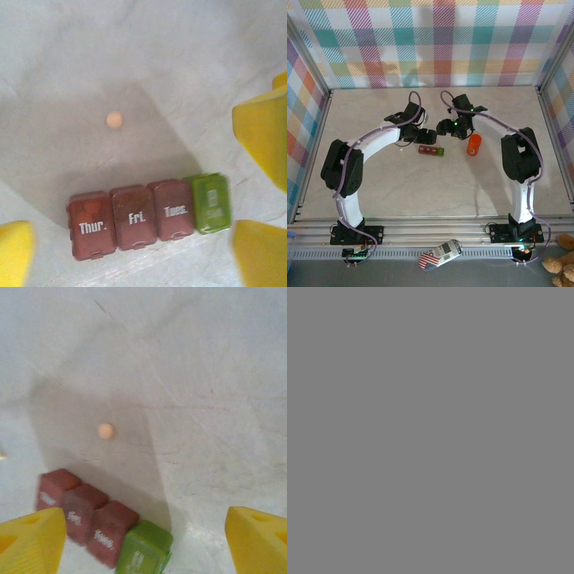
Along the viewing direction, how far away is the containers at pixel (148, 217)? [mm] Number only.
156
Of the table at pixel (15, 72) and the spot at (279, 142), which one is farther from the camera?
table at pixel (15, 72)
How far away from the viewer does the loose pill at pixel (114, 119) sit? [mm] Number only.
167
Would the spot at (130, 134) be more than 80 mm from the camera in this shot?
Yes.
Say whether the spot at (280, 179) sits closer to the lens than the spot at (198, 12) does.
Yes.
